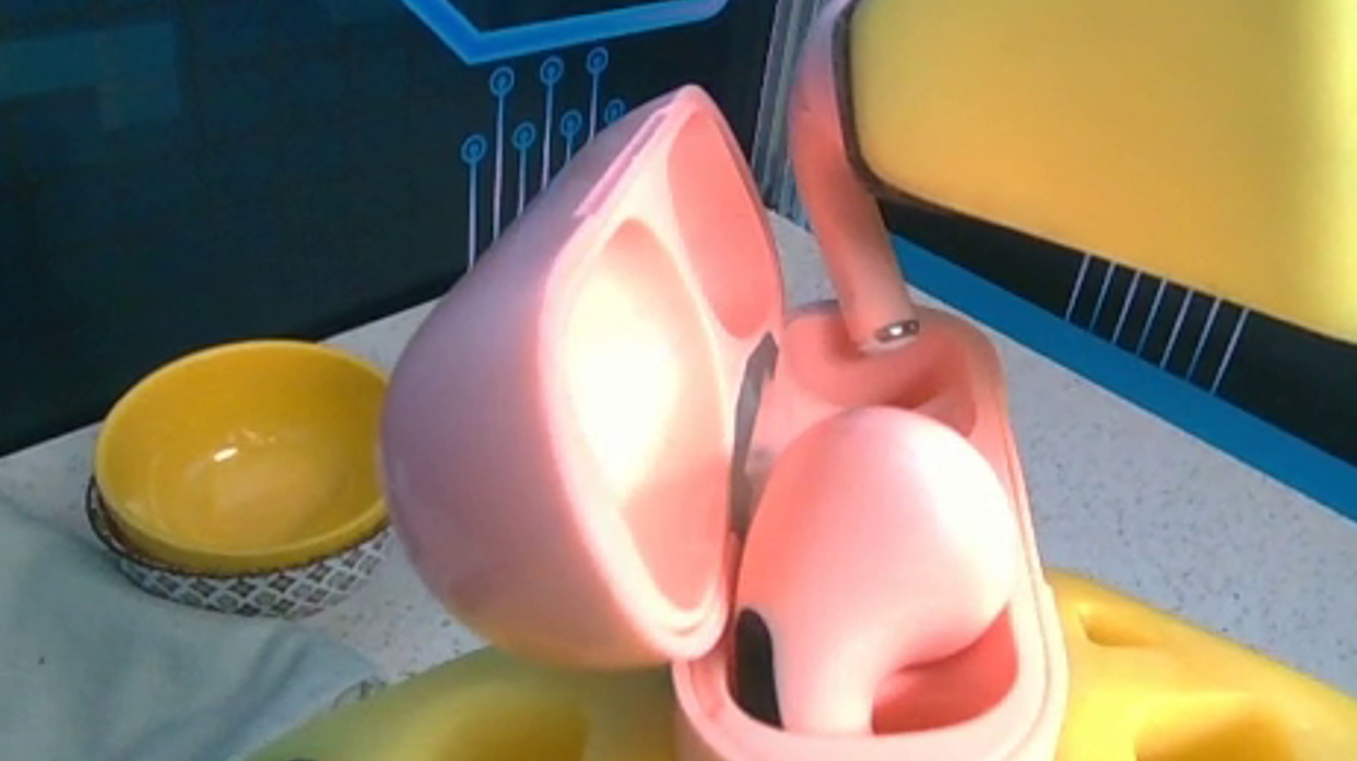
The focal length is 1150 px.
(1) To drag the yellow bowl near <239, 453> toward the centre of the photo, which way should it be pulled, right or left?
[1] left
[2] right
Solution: 2
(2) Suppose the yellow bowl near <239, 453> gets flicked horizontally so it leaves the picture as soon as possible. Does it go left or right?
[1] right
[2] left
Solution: 2
